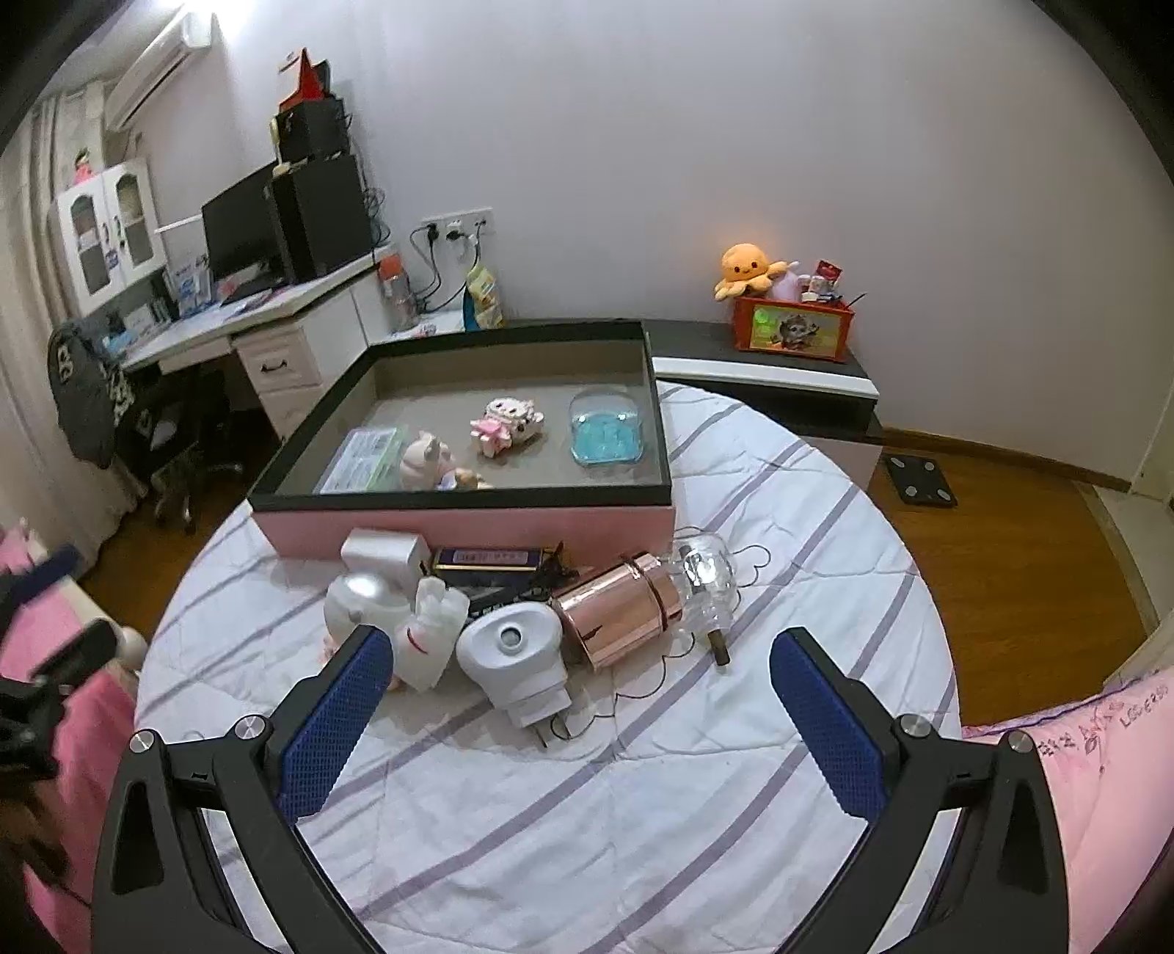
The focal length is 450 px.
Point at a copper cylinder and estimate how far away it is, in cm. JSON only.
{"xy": [629, 604], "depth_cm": 20.0}
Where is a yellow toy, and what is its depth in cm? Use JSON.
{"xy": [748, 269], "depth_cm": 100.9}
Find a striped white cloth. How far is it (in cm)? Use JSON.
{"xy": [687, 826], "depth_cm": 15.2}
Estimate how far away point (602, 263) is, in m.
1.24
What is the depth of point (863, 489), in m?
1.14
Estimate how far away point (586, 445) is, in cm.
33.4
